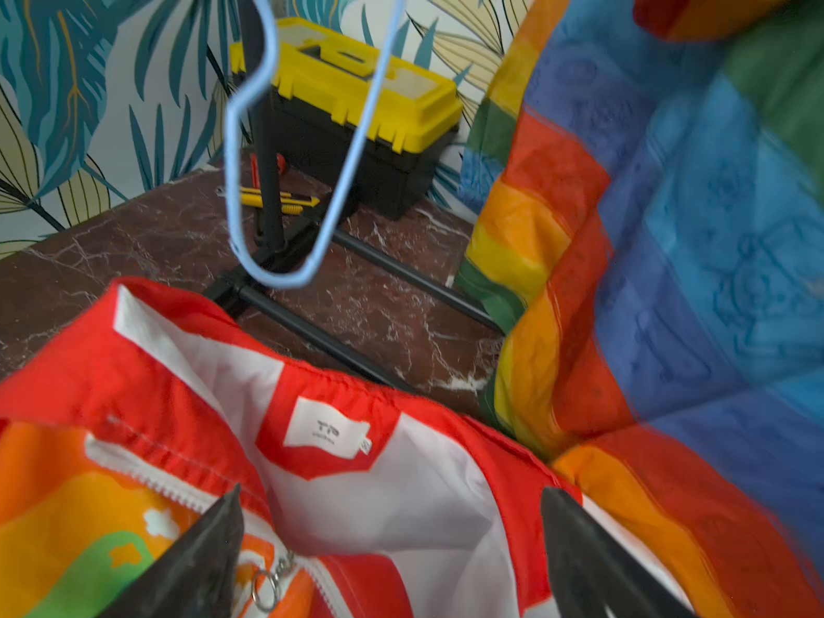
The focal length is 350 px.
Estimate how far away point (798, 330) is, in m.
0.130
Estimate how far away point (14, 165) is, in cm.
44.8
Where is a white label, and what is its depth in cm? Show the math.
Pixel: (322, 427)
Endpoints: (290, 421), (369, 441)
Size in the image = √((369 - 290)² + (441 - 421)²) = 81 px
Real size ≈ 5.0 cm
Distance = focal length × real size / size in the image = 350 × 5.0 / 81 = 21.6 cm
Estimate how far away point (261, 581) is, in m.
0.181
